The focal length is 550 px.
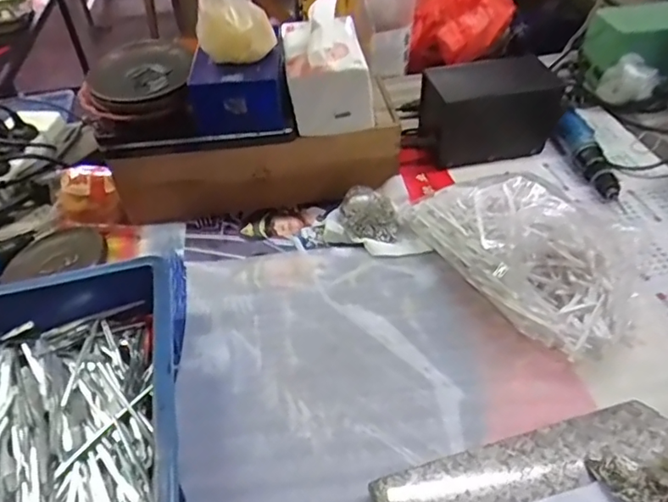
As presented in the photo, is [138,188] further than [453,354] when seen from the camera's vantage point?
Yes

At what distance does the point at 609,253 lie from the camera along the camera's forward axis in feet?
1.696

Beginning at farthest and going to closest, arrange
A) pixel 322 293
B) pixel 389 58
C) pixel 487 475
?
pixel 389 58 > pixel 322 293 > pixel 487 475

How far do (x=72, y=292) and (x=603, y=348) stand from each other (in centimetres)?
50.8

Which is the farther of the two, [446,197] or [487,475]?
[446,197]

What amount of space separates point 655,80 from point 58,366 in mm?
832

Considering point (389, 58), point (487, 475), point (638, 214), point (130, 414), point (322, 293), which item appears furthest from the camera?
point (389, 58)

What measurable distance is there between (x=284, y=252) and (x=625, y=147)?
491mm

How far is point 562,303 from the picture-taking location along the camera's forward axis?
1.733 feet

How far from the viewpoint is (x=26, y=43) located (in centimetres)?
161.6

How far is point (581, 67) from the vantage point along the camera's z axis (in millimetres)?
894

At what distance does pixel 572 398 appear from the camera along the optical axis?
0.479 metres

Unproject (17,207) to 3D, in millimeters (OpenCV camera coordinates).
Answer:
(-414, -57, 723)

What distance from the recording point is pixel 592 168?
0.708 m

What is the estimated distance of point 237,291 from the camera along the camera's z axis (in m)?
0.598

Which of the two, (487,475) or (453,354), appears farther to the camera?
(453,354)

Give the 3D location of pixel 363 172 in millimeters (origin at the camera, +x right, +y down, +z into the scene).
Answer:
(36, -96, 677)

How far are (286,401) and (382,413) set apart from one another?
0.284ft

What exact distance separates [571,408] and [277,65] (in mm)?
438

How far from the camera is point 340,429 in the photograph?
18.49 inches

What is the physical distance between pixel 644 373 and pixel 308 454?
30.5 centimetres

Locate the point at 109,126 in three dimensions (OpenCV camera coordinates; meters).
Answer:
(-0.247, -0.137, 0.609)

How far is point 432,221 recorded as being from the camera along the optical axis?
1.940 feet
